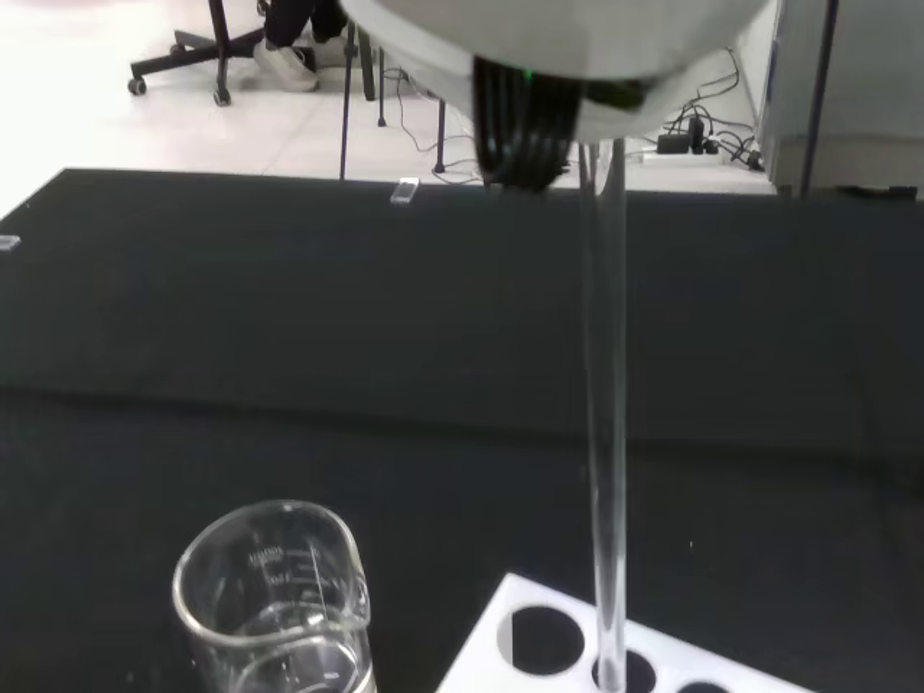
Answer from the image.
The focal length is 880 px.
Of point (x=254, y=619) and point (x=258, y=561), point (x=258, y=561) is higher.
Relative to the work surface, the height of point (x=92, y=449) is 0 cm.
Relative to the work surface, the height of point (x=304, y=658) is 7 cm.
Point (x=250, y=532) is 9 cm above the work surface.
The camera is 36 cm above the work surface.
